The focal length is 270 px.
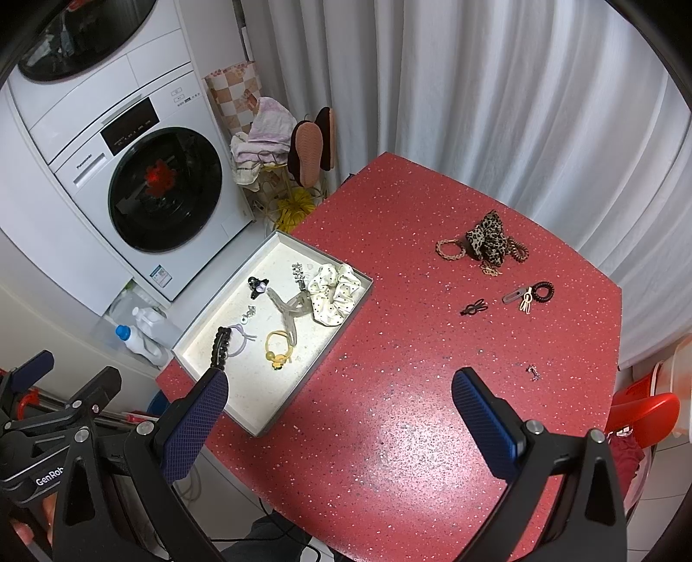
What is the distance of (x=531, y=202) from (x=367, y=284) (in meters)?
0.636

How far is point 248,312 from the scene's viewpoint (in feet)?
1.423

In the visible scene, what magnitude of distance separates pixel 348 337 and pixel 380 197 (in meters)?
0.328

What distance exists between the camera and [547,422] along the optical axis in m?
0.301

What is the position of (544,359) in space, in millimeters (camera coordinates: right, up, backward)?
(361, -113, -354)

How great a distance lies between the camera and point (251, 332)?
418 mm

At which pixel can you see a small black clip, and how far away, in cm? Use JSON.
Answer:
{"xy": [474, 308], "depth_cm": 41.2}

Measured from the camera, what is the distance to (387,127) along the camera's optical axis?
0.782 m

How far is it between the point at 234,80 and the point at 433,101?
0.734m

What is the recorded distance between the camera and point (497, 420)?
6.8cm

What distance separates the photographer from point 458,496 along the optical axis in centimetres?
27.3

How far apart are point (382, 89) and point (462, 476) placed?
3.242ft

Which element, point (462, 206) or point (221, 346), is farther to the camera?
point (462, 206)

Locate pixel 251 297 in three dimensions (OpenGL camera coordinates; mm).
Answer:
(-152, -3, -447)

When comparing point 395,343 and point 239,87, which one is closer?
point 395,343

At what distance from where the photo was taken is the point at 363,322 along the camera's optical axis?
0.420 metres

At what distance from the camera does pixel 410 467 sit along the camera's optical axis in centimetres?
30.6

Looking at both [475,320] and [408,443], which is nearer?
[408,443]
